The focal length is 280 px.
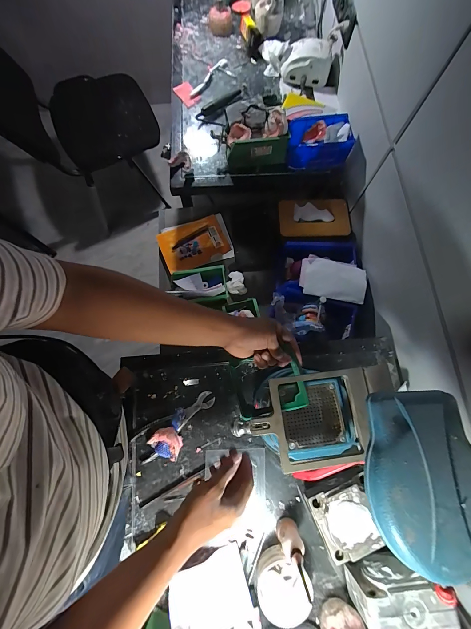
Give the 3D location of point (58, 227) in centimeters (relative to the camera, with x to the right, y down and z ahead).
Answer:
(-96.9, -47.9, 154.4)

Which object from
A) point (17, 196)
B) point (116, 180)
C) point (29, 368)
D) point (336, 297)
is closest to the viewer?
point (29, 368)

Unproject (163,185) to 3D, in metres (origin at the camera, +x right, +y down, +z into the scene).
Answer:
(-0.414, -0.741, 1.616)

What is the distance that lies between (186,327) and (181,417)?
0.807 feet

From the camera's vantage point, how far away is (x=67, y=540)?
0.944 feet

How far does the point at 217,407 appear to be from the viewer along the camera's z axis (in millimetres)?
616

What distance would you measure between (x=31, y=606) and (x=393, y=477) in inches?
15.21

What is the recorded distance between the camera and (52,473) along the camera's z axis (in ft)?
0.91

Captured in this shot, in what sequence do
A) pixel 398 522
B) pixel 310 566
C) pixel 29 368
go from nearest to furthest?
pixel 398 522 → pixel 29 368 → pixel 310 566

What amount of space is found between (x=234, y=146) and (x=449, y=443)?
0.76 meters

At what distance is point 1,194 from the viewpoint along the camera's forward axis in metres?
1.66

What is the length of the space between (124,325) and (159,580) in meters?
0.32

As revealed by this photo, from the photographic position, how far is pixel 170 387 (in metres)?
0.63

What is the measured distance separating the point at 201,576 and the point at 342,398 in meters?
0.41

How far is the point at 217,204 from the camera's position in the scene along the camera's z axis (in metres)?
0.96

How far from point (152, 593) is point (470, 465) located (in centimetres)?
39.5

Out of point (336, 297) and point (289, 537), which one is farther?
point (336, 297)

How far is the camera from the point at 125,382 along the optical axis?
529 mm

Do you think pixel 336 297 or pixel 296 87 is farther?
pixel 296 87

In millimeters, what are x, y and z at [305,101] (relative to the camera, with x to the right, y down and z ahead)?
(200, -608, 804)

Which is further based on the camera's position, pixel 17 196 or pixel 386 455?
pixel 17 196

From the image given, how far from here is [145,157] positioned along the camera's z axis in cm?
148.1

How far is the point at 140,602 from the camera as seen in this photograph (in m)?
0.32
